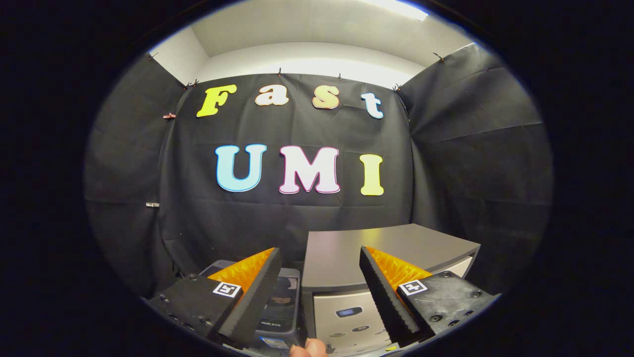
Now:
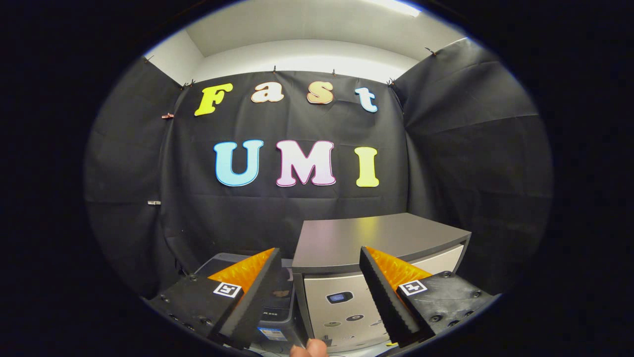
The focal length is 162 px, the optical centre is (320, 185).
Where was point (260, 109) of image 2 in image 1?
[264, 113]
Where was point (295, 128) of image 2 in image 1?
[299, 133]
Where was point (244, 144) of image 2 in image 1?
[247, 148]
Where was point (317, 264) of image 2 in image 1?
[327, 283]
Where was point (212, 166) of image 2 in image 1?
[213, 170]
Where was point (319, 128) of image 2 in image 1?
[324, 134]
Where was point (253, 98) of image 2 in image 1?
[257, 101]
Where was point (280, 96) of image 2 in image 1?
[285, 99]
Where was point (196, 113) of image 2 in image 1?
[198, 114]
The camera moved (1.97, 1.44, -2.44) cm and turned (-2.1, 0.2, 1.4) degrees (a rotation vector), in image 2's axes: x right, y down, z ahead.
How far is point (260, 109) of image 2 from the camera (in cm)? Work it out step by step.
Match in image 1: (264, 113)
Lens distortion: too large to triangulate
Depth ≈ 92.5 cm
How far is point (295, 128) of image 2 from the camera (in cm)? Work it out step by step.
Match in image 1: (299, 133)
Lens distortion: too large to triangulate
Depth ≈ 96.9 cm
